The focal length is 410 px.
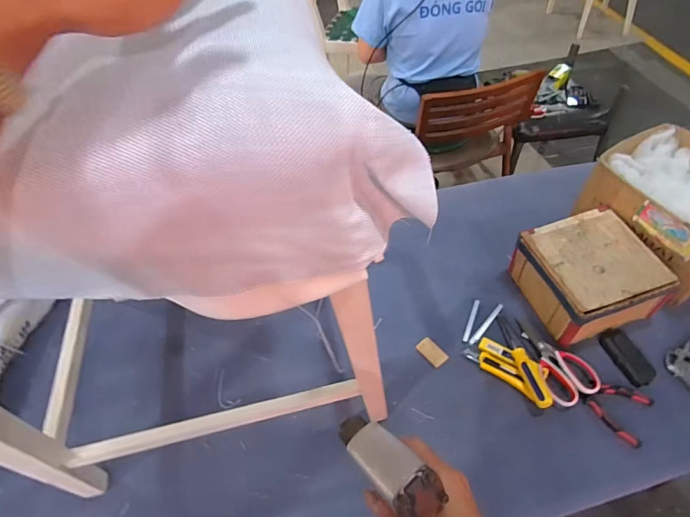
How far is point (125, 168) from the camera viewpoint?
0.25m

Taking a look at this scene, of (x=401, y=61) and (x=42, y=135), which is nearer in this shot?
(x=42, y=135)

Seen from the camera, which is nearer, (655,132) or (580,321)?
(580,321)

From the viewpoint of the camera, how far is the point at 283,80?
0.876ft

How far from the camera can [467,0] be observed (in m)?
1.38

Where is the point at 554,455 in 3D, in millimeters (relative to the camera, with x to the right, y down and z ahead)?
(370, 348, 684)

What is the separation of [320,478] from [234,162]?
2.024 feet

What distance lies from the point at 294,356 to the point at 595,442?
57.4cm

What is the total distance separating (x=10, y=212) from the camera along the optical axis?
0.831ft

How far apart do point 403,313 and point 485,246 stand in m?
0.33

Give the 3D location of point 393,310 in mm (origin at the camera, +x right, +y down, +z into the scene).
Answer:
(102, 107, 831)

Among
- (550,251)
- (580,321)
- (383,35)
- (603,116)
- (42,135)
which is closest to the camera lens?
(42,135)

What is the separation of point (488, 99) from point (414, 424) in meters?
1.22

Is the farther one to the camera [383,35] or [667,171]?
[383,35]

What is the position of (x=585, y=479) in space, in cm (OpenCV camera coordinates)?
(41.5, 38.1, 66.3)

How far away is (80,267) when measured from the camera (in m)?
0.30

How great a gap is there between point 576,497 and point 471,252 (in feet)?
1.77

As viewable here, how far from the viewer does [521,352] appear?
2.476 ft

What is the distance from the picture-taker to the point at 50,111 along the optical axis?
0.801 feet

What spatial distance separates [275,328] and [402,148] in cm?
62.7

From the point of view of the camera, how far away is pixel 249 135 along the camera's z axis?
10.23 inches

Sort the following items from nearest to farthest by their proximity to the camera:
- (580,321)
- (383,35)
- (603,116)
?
1. (580,321)
2. (383,35)
3. (603,116)

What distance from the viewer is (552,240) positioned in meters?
0.79
